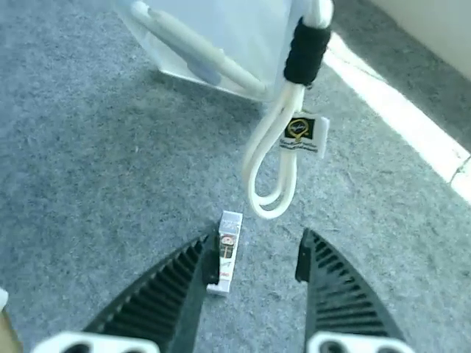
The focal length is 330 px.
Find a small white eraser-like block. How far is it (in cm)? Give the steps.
Position in the image: (231, 220)
Opposite edges: (217, 293), (233, 212)
Size in pixels = sqrt((233 - 217)^2 + (293 - 212)^2) = 83 px
Real size ≈ 6.0 cm
Depth = focal length * real size / size in pixels = 330 * 6.0 / 83 = 23.9 cm
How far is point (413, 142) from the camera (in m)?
0.34
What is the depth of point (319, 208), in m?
0.28
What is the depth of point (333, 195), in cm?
29.0
